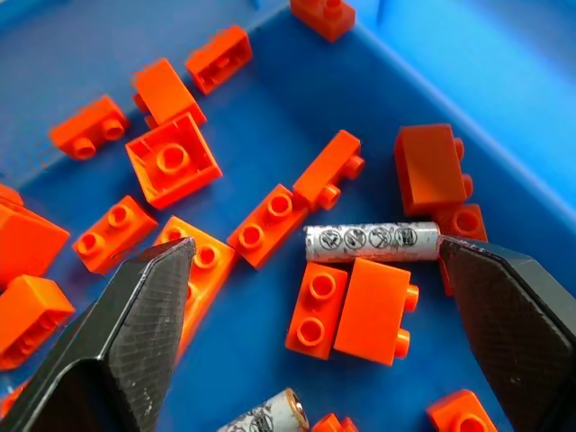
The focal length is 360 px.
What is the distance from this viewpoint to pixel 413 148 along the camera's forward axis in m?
0.13

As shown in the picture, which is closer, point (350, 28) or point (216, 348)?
point (216, 348)

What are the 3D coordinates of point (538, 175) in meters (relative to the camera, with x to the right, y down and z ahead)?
(0.095, -0.015, 0.132)

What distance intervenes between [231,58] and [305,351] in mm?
133

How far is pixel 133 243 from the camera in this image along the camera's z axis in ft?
0.48

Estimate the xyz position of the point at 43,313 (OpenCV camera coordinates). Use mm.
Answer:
(-88, 36, 129)

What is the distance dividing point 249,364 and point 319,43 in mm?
144

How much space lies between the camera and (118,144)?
0.17 m

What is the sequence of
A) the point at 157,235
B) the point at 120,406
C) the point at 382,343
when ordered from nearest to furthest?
1. the point at 120,406
2. the point at 382,343
3. the point at 157,235

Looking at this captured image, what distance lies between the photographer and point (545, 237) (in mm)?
125

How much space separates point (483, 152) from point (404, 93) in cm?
4.1

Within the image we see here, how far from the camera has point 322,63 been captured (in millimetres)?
164

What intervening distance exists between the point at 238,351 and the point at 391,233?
7.1 centimetres

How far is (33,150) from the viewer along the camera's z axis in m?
0.17

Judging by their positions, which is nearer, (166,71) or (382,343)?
(382,343)

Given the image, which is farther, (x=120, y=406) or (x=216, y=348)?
(x=216, y=348)

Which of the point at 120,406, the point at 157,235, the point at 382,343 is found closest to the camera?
the point at 120,406

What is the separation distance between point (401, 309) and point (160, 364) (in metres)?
0.08

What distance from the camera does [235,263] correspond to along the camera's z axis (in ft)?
0.46

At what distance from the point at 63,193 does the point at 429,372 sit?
0.17 m

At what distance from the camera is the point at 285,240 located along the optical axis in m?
0.14

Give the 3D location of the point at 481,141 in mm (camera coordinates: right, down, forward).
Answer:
(78, -29, 139)

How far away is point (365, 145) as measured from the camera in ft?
0.49
